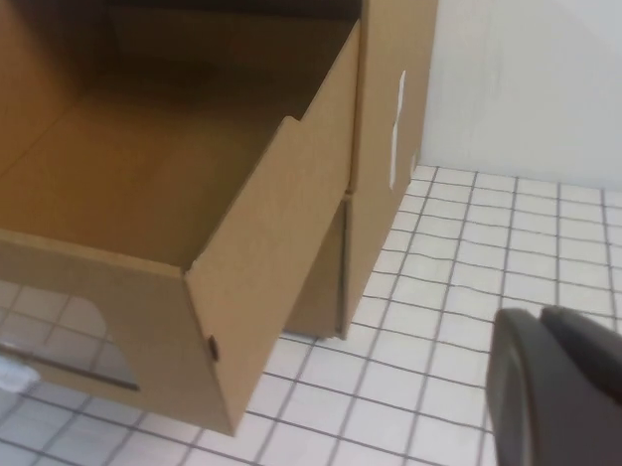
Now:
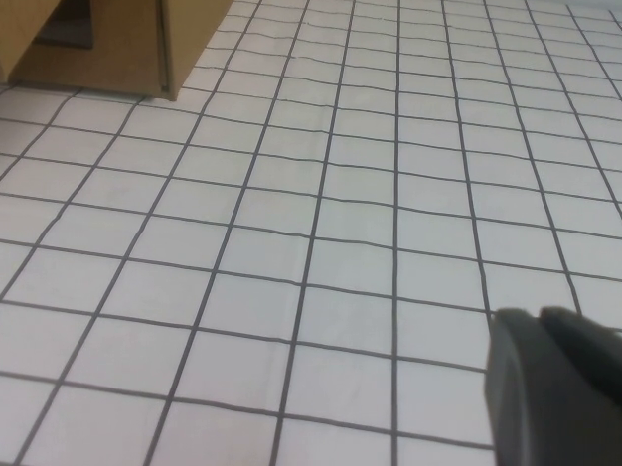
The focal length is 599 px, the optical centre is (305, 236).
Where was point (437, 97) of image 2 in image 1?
hidden
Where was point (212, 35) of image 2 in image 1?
[378, 255]
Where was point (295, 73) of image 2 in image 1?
[455, 306]
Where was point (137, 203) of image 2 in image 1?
[311, 465]
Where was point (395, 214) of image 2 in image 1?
out of view
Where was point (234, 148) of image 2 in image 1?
[397, 404]
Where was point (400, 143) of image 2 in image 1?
hidden
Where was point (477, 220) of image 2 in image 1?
out of view
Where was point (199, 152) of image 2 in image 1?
[365, 406]
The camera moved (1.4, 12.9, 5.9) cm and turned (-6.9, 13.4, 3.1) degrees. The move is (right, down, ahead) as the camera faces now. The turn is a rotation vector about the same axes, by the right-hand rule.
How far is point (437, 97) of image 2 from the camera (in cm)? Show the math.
In image 1: hidden, so can't triangulate
Depth by eye ≈ 49.0 cm
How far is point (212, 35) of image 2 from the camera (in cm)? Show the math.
In image 1: (378, 255)
Lens distortion: small
Without the rotation = (378, 255) rotated by (6.9, -13.4, -3.1) degrees = (236, 182)
Shift in y = 182 - 35 = 147 px
Pixels from centre = 182 - 236 = -54 px
Depth = (focal length · move down - pixels from centre · move ahead) / shift = (599 · 12.9 - (-54) · 5.9) / 147 = (7727.1 - (-318.6)) / 147 = 8045.7 / 147 = 54.7 cm
